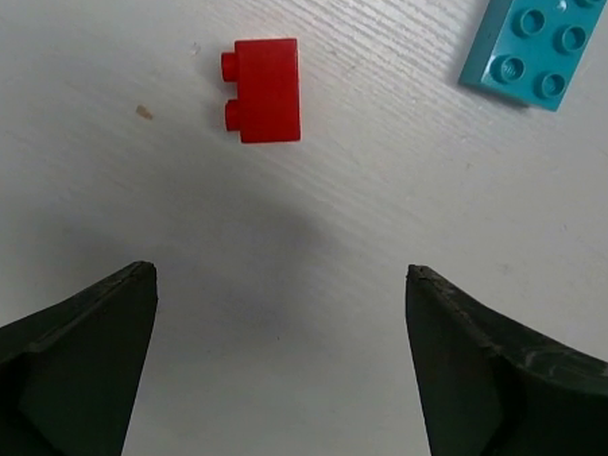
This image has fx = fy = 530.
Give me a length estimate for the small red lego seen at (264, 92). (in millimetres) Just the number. 31
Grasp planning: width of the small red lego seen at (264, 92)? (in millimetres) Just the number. 20
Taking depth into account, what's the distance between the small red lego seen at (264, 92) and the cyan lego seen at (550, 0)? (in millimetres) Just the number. 101
